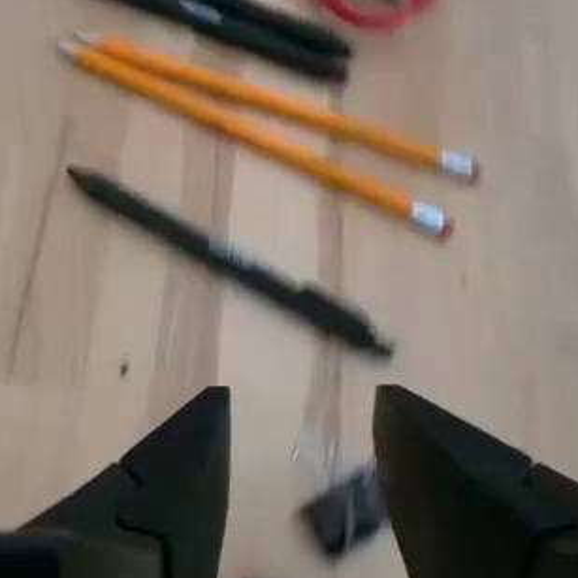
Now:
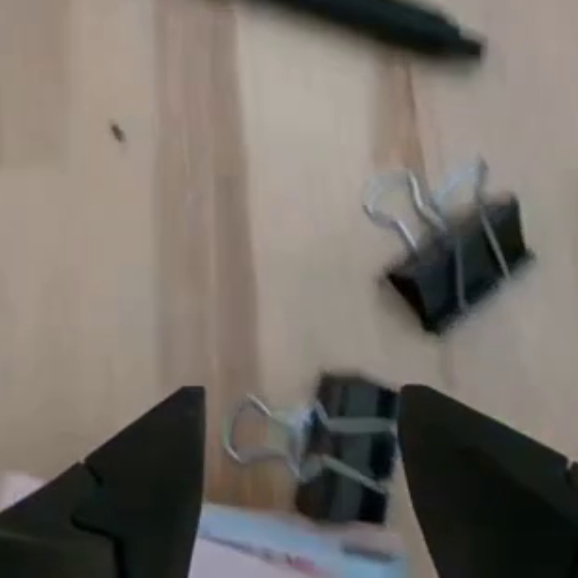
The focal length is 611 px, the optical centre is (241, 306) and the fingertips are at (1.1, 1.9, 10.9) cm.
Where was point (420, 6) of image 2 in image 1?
[352, 313]
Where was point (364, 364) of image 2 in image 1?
[277, 577]
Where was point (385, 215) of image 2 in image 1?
[307, 461]
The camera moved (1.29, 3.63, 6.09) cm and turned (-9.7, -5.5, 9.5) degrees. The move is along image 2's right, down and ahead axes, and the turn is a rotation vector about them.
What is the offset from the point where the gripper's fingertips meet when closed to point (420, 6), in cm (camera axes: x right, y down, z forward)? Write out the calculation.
Same point in image 1: (352, 313)
Lens distortion: small
Corrected for the turn = (352, 313) rotated by (9.7, 5.5, -9.5) degrees = (407, 184)
Parallax in y = 184 - 6 = 178 px
Pixels from centre = 184 - 306 = -122 px
Depth = (focal length × move down - pixels from centre × move ahead) / parallax = (611 × 3.63 - (-122) × 6.09) / 178 = (2217.93 - (-742.98)) / 178 = 2960.91 / 178 = 16.6 cm
Right of the camera = (x - centre x) × depth / focal length = (420 - 241) × 16.6 / 611 = 4.9 cm
Down from the camera = (y - centre y) × depth / focal length = (6 - 306) × 16.6 / 611 = -8.2 cm
From the fingertips = (right, down, depth) - fingertips = (4.9, -8.2, 16.6) - (1.1, 1.9, 10.9) = (3.8, -10.1, 5.7) cm
Is that point where the fingertips would close? no
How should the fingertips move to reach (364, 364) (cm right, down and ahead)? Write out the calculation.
Same point in image 1: (277, 577)
Lens distortion: small
Corrected for the turn = (277, 577) rotated by (9.7, 5.5, -9.5) degrees = (367, 450)
Parallax in y = 450 - 364 = 86 px
Pixels from centre = 450 - 306 = 144 px
Depth = (focal length × move down - pixels from centre × move ahead) / parallax = (611 × 3.63 - 144 × 6.09) / 86 = (2217.93 - 876.96) / 86 = 1340.97 / 86 = 15.6 cm
Right of the camera = (x - centre x) × depth / focal length = (364 - 241) × 15.6 / 611 = 3.1 cm
Down from the camera = (y - centre y) × depth / focal length = (364 - 306) × 15.6 / 611 = 1.5 cm
From the fingertips = (right, down, depth) - fingertips = (3.1, 1.5, 15.6) - (1.1, 1.9, 10.9) = (2.0, -0.4, 4.7) cm
Is that point where the fingertips would close? no
